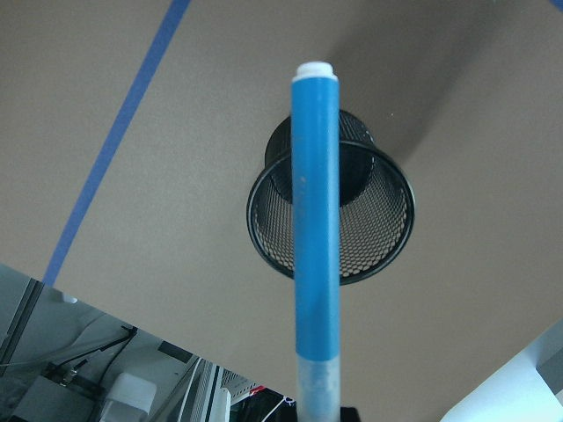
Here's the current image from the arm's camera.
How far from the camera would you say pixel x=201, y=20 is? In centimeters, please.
28 centimeters.
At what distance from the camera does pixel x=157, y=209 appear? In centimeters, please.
Somewhere near 34 centimeters.
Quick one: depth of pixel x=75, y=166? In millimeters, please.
It's about 326 millimeters away.
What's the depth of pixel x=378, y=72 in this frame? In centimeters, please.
Maybe 29 centimeters.
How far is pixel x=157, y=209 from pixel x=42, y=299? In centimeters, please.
Estimated: 128 centimeters.
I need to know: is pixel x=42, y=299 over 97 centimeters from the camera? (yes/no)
Yes.
